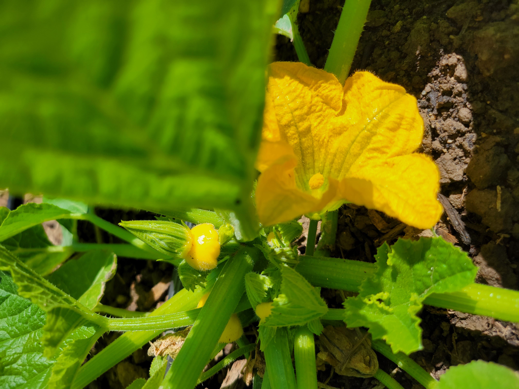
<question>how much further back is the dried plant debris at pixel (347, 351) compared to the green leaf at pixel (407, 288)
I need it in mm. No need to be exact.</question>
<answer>81</answer>
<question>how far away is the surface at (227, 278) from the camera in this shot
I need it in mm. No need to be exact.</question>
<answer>439</answer>
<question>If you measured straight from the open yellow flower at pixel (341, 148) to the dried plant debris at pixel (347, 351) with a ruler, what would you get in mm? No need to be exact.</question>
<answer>160</answer>
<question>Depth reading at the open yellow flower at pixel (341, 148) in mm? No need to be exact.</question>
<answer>432</answer>
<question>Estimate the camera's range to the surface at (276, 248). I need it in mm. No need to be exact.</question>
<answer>436</answer>
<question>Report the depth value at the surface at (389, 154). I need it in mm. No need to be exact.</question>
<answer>407</answer>
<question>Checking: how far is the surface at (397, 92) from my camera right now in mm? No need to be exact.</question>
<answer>404</answer>
